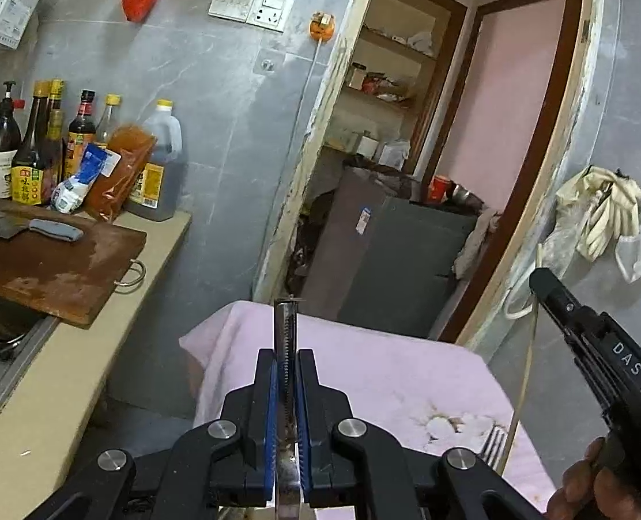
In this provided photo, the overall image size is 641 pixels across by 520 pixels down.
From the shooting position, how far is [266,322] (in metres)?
0.508

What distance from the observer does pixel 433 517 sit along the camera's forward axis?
0.204 ft

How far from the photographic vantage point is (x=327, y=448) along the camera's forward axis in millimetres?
76

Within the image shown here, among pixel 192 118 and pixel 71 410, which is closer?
pixel 71 410

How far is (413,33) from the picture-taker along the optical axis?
6.109 feet

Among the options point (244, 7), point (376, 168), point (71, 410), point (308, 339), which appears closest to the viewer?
point (71, 410)

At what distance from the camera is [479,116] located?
5.208 feet

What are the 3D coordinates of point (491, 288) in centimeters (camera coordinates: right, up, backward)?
(56.8, -9.1, -107.3)

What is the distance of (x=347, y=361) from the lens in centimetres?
50.7

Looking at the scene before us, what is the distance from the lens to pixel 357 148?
2024 millimetres

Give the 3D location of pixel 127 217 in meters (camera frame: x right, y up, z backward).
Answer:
(-0.406, 0.093, -0.667)

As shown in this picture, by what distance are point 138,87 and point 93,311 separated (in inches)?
21.65

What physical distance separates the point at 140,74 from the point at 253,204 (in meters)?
0.415

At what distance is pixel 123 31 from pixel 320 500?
2.913 feet

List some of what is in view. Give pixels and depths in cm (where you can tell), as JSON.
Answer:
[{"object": "doorway", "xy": [434, 156], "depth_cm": 195.9}, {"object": "flat metal utensil", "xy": [287, 323], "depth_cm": 12.1}, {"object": "chopstick", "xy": [524, 380]}, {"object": "cutting board", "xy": [30, 265], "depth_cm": 37.2}, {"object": "beige counter", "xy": [2, 444], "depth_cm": 18.4}]

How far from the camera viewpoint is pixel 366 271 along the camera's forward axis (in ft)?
4.469

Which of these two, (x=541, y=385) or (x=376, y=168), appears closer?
(x=541, y=385)

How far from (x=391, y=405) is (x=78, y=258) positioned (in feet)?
1.641
